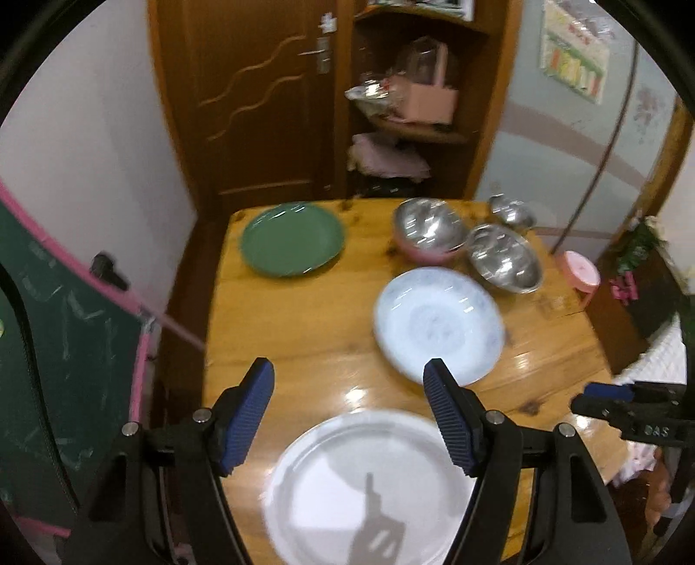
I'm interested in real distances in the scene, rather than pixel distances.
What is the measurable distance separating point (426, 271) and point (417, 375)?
158 mm

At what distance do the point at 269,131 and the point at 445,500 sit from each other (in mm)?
1469

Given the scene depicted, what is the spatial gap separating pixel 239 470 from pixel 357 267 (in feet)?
1.093

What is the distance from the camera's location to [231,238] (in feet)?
1.485

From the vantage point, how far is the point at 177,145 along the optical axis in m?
1.025

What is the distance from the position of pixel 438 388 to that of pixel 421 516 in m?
0.239

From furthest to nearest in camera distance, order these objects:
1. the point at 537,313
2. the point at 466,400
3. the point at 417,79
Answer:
the point at 417,79 → the point at 537,313 → the point at 466,400

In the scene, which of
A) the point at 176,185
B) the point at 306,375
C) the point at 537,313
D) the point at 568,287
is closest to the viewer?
the point at 306,375

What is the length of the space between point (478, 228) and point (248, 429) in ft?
1.495

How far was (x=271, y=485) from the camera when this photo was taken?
219mm

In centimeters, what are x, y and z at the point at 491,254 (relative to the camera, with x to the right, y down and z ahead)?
(26.0, -7.3, 42.3)

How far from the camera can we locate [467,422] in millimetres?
71

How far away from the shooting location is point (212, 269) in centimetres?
127.6

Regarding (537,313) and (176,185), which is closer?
(537,313)

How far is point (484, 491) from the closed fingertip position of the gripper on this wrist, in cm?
9.3

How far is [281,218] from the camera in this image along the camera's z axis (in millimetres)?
464

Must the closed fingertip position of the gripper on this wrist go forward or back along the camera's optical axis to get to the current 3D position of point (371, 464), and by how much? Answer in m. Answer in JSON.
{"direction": "forward", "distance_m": 0.120}

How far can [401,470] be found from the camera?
0.811ft

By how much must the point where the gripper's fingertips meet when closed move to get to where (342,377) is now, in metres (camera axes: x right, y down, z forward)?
(-0.004, 0.065, 0.185)

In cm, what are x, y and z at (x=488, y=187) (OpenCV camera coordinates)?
(52.5, -39.4, 82.4)

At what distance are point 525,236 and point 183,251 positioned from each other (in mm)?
1484

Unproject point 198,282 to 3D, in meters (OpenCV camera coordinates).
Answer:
(-0.754, -0.065, 1.226)

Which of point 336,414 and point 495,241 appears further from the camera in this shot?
point 495,241

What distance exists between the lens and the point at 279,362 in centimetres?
32.4

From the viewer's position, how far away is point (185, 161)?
112.2cm

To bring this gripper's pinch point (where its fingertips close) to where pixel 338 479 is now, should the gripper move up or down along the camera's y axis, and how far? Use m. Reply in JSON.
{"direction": "down", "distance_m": 0.164}

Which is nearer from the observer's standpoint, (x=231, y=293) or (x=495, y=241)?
(x=231, y=293)
